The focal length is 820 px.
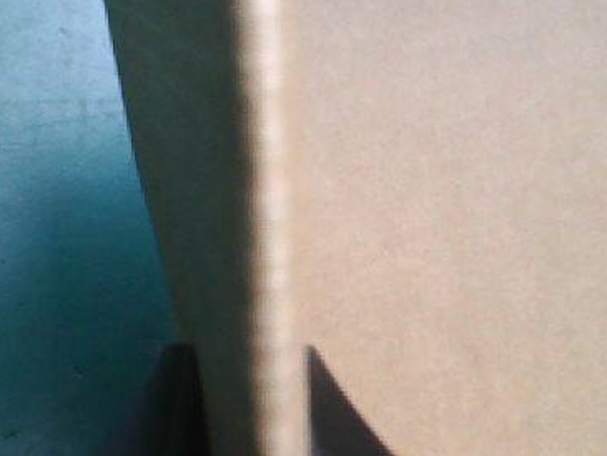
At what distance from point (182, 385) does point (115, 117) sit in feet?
0.695

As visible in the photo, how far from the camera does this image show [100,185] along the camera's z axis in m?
0.294

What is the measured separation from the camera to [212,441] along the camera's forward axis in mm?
94

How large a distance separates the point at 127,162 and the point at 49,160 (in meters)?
0.028

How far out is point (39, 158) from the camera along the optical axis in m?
0.286

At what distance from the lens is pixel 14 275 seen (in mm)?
280

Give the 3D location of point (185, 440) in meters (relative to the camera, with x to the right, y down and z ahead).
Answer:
(-0.013, 0.023, 0.090)

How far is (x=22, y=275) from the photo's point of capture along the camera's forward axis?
0.923ft

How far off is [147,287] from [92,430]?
5.3 cm

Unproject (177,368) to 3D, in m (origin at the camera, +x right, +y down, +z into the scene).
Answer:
(-0.016, 0.018, 0.107)

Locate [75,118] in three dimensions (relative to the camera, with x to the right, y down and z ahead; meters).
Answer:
(-0.083, -0.040, 0.292)

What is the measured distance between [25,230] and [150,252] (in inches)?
1.78

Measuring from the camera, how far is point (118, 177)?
0.974ft

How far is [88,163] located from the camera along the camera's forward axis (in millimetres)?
293

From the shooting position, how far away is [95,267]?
29.2 cm

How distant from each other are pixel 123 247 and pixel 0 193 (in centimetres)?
4.7

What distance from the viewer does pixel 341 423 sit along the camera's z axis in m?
0.094

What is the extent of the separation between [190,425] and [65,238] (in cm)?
20.8
